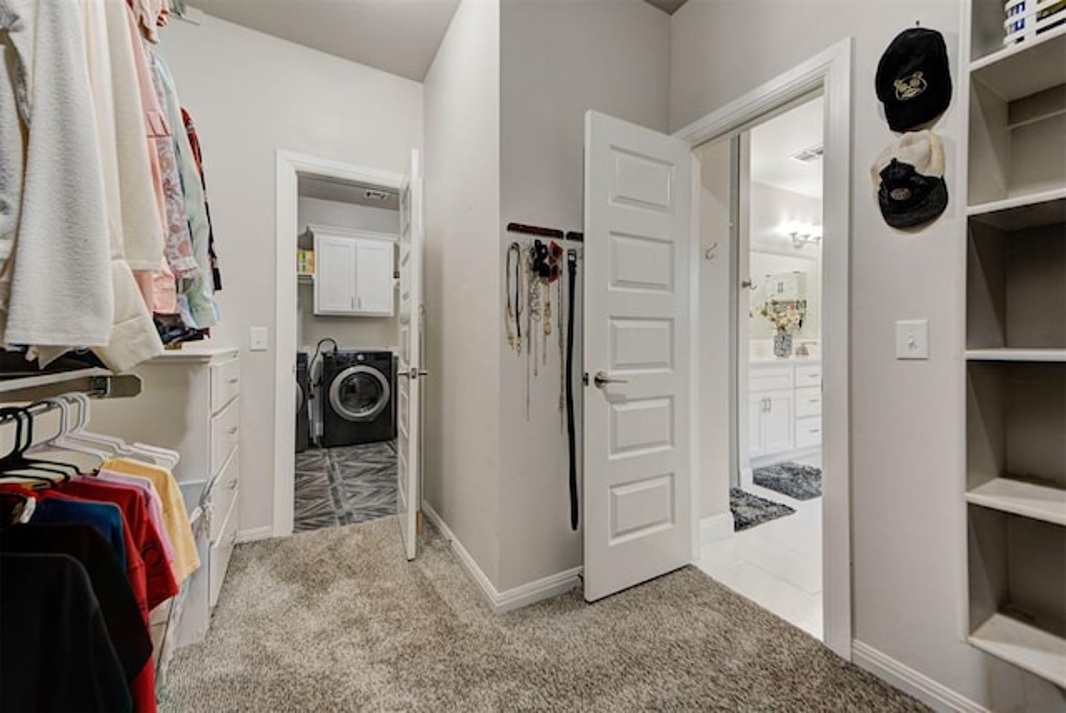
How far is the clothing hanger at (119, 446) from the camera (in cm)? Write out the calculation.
Edges: (59, 420), (179, 454)
Real size ≈ 31.3 cm
Size in pixels = √((179 − 59)² + (454 − 420)²) = 125 px
Focal length ≈ 450 px
Distance from the camera = focal length × real size ÷ size in pixels = 450 × 31.3 ÷ 125 = 112.7 cm
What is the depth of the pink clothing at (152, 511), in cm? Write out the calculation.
Edges: (100, 468), (173, 554)
Real size ≈ 24.7 cm
Size in pixels = √((173 − 100)² + (554 − 468)²) = 113 px
Distance from the camera = focal length × real size ÷ size in pixels = 450 × 24.7 ÷ 113 = 98.4 cm
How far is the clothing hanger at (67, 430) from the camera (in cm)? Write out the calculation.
Edges: (34, 454), (110, 454)
Real size ≈ 17.2 cm
Size in pixels = 110 − 34 = 76 px
Distance from the camera = focal length × real size ÷ size in pixels = 450 × 17.2 ÷ 76 = 101.8 cm
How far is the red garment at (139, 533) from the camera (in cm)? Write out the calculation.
Edges: (78, 478), (173, 597)
Real size ≈ 31.6 cm
Size in pixels = √((173 − 78)² + (597 − 478)²) = 152 px
Distance from the camera = focal length × real size ÷ size in pixels = 450 × 31.6 ÷ 152 = 93.6 cm
